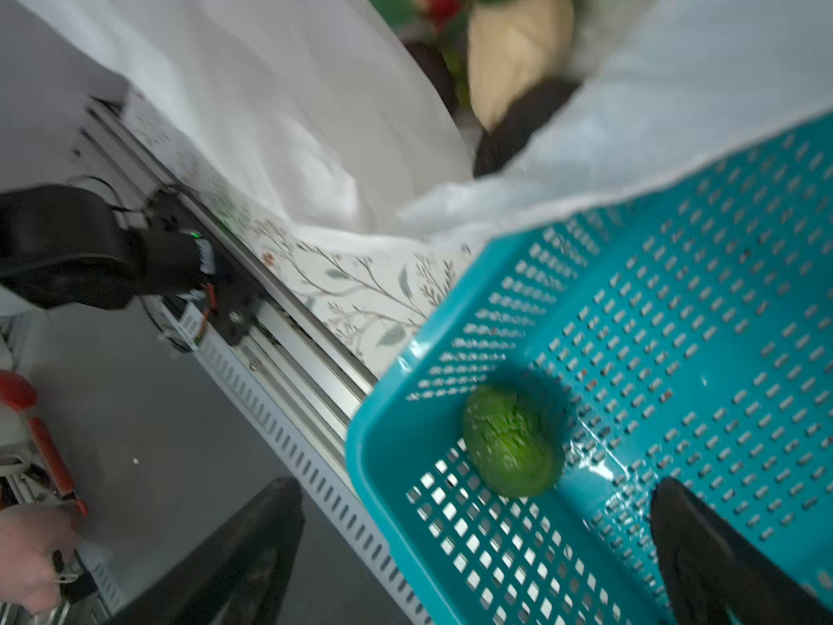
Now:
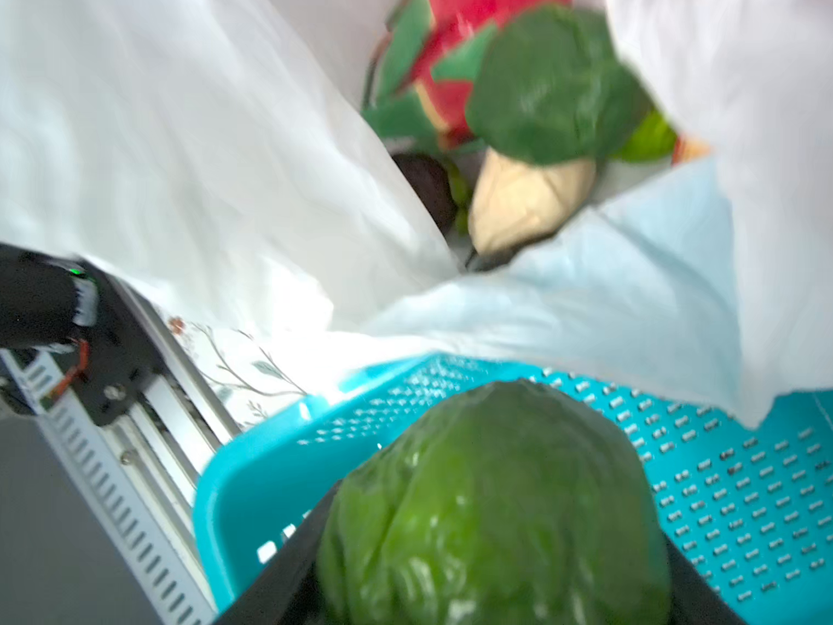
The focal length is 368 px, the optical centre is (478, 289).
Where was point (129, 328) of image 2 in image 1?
[238, 269]
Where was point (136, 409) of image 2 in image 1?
[253, 330]
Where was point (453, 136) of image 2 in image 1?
[436, 14]
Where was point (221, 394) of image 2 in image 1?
[309, 304]
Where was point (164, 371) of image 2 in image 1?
[267, 297]
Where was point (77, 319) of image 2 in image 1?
[203, 268]
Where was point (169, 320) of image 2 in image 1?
[263, 257]
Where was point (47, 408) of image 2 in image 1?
[198, 343]
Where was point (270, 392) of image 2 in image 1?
[341, 292]
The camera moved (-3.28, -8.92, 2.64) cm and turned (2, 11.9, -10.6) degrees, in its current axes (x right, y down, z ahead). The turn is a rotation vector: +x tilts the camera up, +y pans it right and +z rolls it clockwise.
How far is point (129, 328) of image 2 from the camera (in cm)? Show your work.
Match in image 1: (238, 269)
Lens distortion: small
Corrected for the turn = (238, 269) rotated by (-2, -11.9, 10.6) degrees = (120, 220)
Shift in y = 220 - 328 = -108 px
Pixels from centre = 220 - 289 = -69 px
Depth = (focal length · move down - pixels from centre · move ahead) / shift = (368 · (-8.92) - (-69) · 2.64) / (-108) = (-3282.56 - (-182.16)) / (-108) = -3100.4 / (-108) = 28.7 cm
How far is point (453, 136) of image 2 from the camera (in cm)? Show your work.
Match in image 1: (436, 14)
Lens distortion: small, but non-square pixels can throw off triangulation
Estimated depth ≈ 22.2 cm
